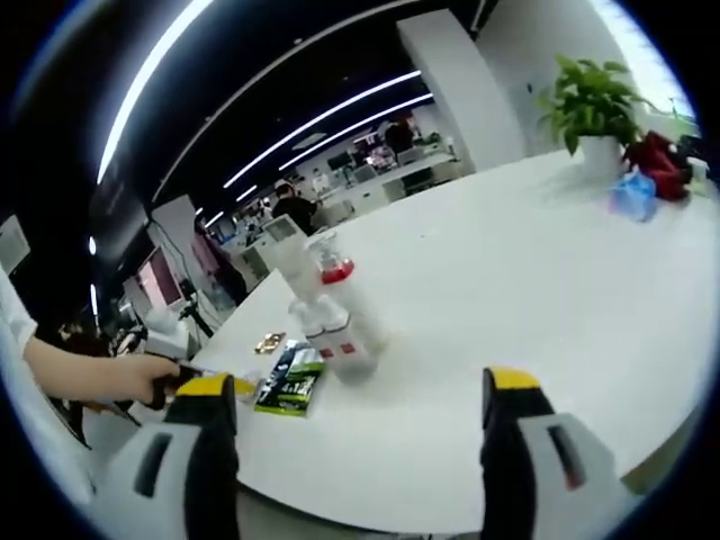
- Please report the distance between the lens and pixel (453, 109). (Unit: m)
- 1.98 metres
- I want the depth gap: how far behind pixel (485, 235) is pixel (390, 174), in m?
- 2.44 metres
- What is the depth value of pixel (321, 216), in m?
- 2.85 metres
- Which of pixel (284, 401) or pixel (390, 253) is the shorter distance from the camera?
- Pixel (284, 401)
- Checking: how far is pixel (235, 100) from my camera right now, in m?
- 2.26 metres
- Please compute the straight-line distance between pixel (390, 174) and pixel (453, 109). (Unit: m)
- 1.20 metres
